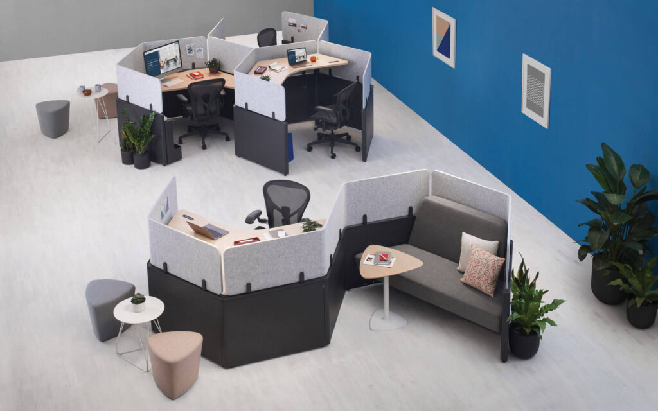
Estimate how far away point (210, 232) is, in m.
6.031
